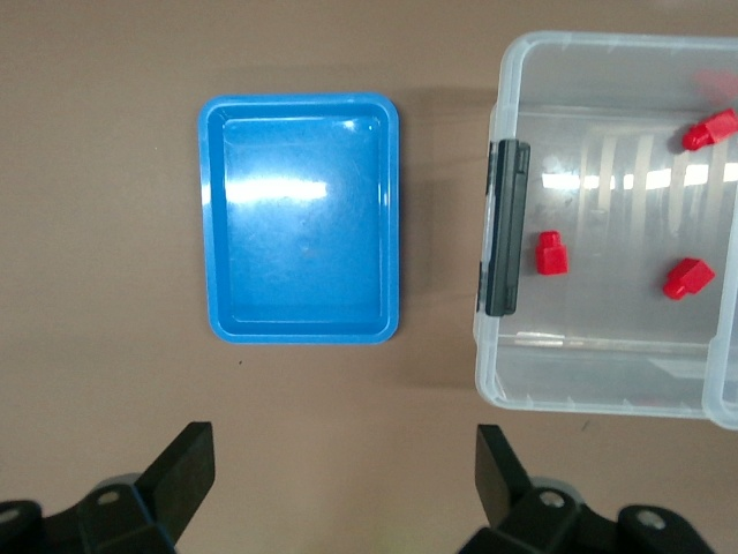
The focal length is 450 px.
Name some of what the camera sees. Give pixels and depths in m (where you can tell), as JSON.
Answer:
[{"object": "clear box", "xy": [507, 382]}, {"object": "blue tray", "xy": [212, 230], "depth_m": 0.604}, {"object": "red block", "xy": [550, 254], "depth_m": 0.584}]

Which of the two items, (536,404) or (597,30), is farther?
(597,30)

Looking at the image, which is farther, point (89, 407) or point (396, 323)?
point (89, 407)

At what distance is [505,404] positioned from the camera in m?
0.484

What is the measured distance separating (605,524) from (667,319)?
63.6 centimetres

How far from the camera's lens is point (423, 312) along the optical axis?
2.097ft

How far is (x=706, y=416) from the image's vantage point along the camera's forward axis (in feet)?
1.558

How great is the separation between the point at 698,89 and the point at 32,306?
92.3 cm

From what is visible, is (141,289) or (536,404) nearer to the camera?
(536,404)

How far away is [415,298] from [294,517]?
0.392 meters

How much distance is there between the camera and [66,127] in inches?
24.17

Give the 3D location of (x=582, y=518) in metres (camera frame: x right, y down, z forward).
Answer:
(0.048, 0.054, 0.101)

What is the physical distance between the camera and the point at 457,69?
592mm

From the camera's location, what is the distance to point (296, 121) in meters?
0.605

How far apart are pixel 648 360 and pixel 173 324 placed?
67.5 centimetres

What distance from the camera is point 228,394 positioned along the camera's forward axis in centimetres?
66.3

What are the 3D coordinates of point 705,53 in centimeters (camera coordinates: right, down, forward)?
(31.7, -21.8, 42.4)

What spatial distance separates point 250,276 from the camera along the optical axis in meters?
0.637
